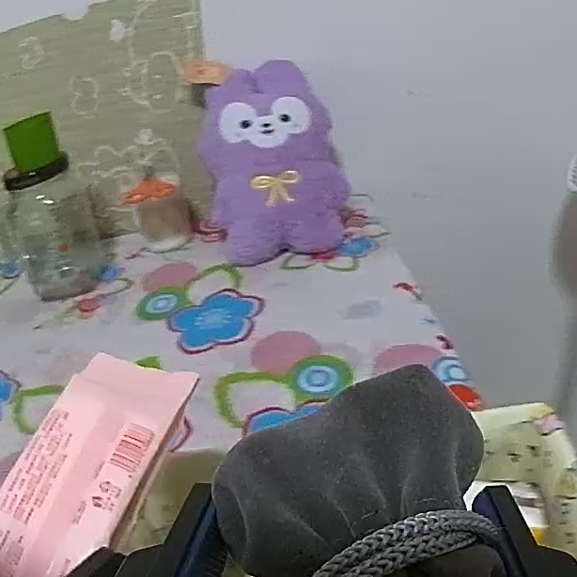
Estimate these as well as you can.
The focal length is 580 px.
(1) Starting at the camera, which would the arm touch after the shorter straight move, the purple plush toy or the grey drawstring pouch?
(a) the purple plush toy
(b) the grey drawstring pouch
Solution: b
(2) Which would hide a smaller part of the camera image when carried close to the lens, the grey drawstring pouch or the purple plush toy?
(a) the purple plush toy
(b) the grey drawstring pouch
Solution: b
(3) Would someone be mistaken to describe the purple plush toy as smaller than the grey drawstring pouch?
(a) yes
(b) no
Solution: a
